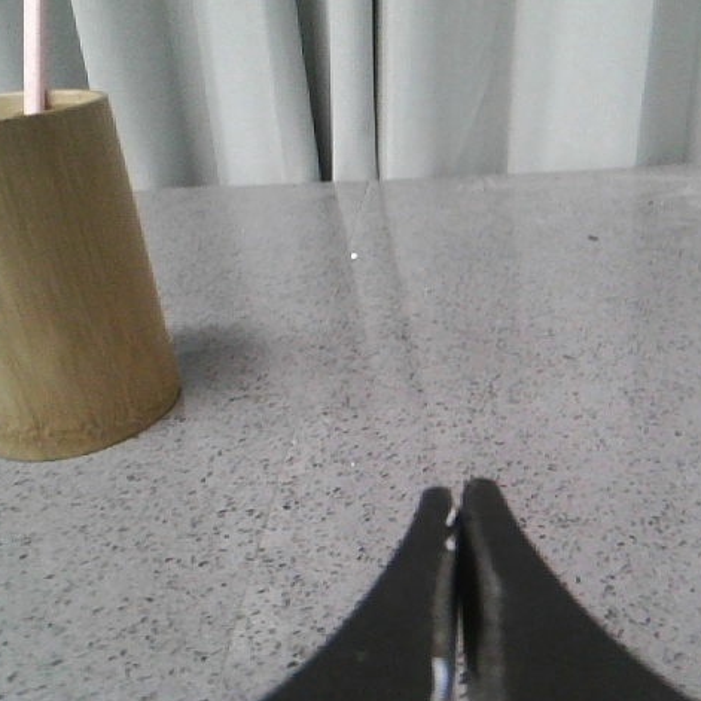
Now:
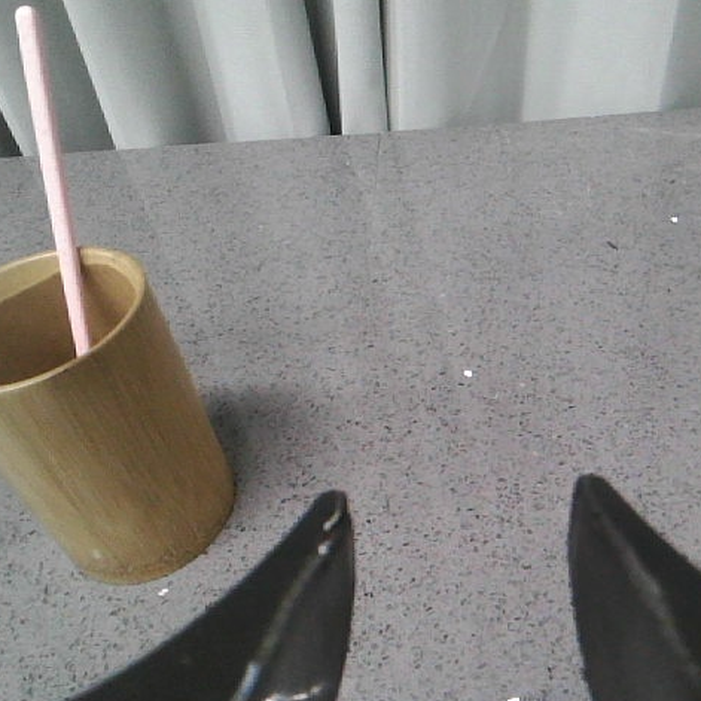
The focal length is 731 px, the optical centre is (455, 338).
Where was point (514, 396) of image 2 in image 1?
[490, 329]
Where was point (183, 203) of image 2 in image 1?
[169, 218]
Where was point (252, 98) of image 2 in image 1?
[248, 144]
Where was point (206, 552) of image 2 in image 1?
[136, 436]
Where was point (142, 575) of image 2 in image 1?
[59, 446]
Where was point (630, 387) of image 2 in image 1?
[613, 322]
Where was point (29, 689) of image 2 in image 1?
out of view
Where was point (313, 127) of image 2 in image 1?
[305, 176]
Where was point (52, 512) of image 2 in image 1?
out of view
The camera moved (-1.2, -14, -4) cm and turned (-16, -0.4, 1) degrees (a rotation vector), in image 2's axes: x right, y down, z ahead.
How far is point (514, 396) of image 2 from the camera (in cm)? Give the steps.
In image 1: (490, 329)
Lens distortion: small
Without the rotation = (490, 329) rotated by (16, 0.4, -1) degrees = (495, 118)
Shift in y = 118 - 396 = -278 px
Pixels from centre = 118 - 338 = -220 px
Depth = (focal length * move down - pixels from centre * move ahead) / shift = (731 * (-14) - (-220) * (-4)) / (-278) = (-10234 - 880) / (-278) = -11114 / (-278) = 40.0 cm
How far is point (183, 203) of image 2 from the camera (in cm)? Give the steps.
In image 1: (169, 218)
Lens distortion: small
Without the rotation = (169, 218) rotated by (16, 0.4, -1) degrees = (145, -1)
Shift in y = -1 - 203 = -204 px
Pixels from centre = -1 - 338 = -339 px
Depth = (focal length * move down - pixels from centre * move ahead) / shift = (731 * (-14) - (-339) * (-4)) / (-204) = (-10234 - 1356) / (-204) = -11590 / (-204) = 56.8 cm
